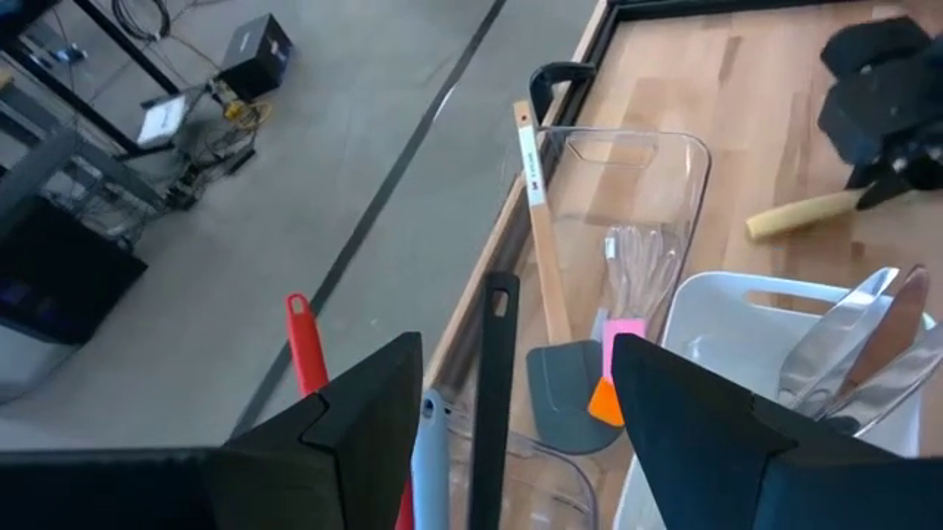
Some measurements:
If this photo were flipped horizontally, which side of the black handle at (494, 398) would the red handle at (307, 346) appear on, left or right?
Answer: Right
Suppose this picture is shown in an ordinary, unmirrored preview. Does the red handle at (307, 346) appear on the left or right side of the grey spatula at (568, 390)?
Answer: Left
